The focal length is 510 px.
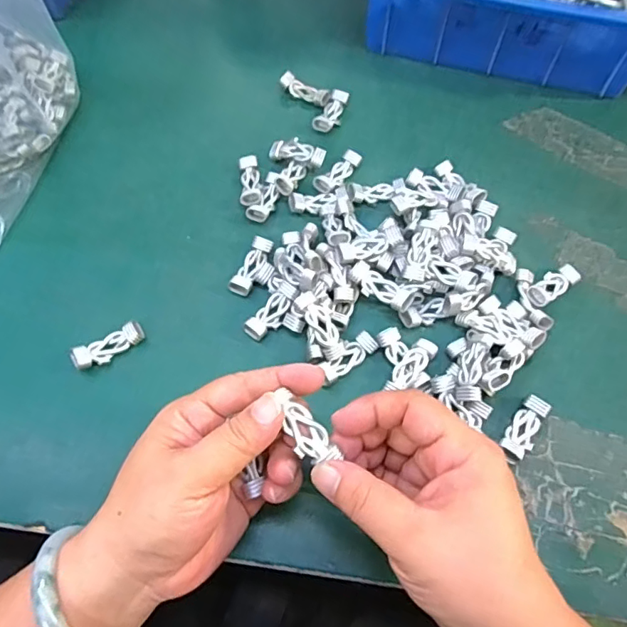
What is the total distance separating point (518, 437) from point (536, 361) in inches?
2.12

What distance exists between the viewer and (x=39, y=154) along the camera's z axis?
1.293 ft

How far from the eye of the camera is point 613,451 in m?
0.303

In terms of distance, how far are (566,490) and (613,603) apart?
2.31 inches

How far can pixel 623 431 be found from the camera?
308 mm

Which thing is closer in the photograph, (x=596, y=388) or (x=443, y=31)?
(x=596, y=388)

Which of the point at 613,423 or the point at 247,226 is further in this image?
the point at 247,226

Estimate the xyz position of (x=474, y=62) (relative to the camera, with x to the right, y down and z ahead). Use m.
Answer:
(0.137, -0.214, 0.437)

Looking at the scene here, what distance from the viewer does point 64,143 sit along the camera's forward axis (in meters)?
0.409

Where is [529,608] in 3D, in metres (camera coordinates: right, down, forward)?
(0.083, 0.114, 0.194)

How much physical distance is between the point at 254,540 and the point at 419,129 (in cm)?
33.2

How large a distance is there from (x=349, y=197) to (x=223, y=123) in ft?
0.432

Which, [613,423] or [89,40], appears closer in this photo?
[613,423]

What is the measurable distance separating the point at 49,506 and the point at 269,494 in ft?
0.457

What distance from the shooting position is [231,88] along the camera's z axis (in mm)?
440

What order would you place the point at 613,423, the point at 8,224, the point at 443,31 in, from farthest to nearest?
1. the point at 443,31
2. the point at 8,224
3. the point at 613,423

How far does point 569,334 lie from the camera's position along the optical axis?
1.100 feet

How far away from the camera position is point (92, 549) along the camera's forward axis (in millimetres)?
217

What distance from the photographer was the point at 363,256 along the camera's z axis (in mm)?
339

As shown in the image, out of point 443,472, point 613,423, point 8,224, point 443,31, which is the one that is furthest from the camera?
point 443,31

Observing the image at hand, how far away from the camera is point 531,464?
299 millimetres

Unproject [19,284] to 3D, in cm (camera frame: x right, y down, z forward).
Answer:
(-20.4, -2.0, 35.1)

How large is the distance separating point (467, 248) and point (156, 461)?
234 mm
